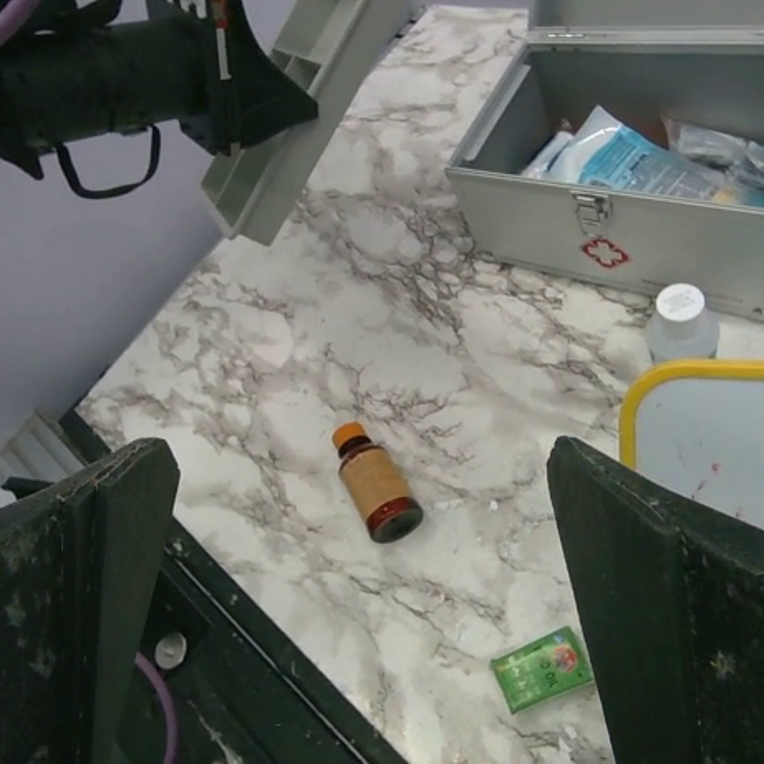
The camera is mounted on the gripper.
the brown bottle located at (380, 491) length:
4.1 inches
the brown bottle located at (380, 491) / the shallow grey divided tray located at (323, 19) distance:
15.3 inches
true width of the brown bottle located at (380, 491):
1.6 inches
